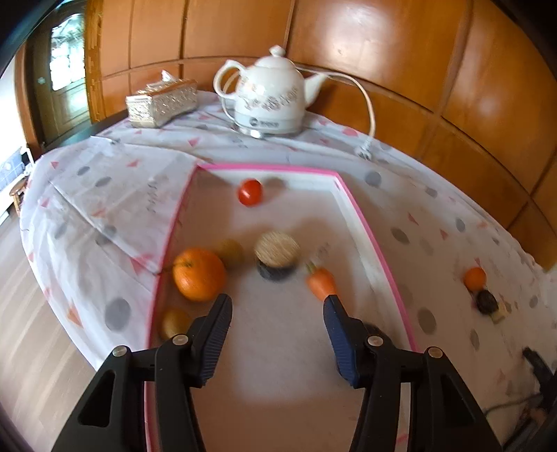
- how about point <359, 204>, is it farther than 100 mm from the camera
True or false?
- True.
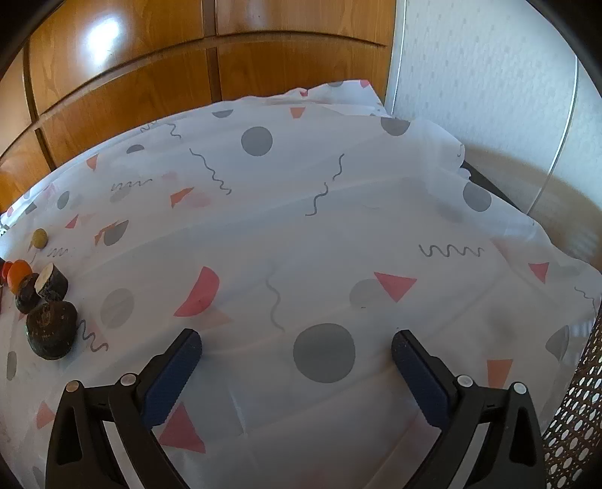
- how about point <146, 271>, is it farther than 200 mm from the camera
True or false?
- False.
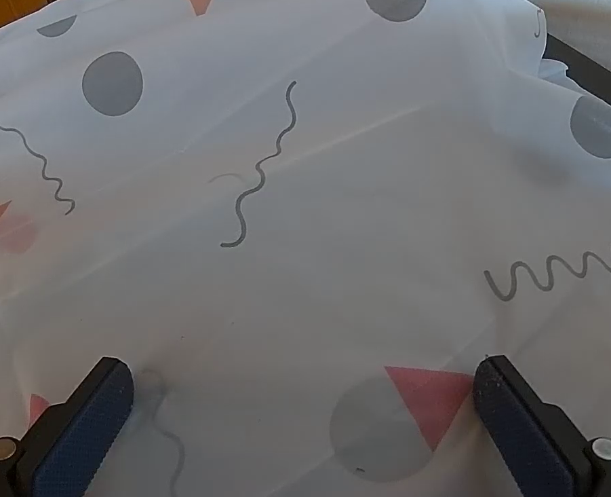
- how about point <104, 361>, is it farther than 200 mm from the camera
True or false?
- False.
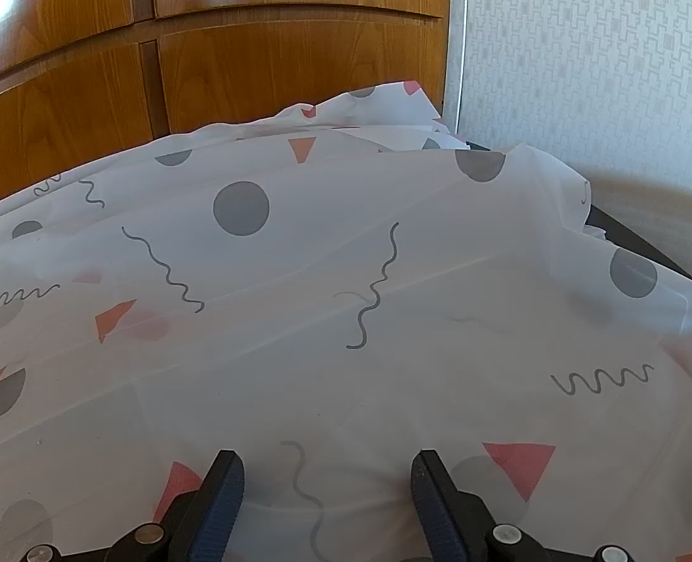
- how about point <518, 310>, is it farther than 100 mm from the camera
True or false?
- True.
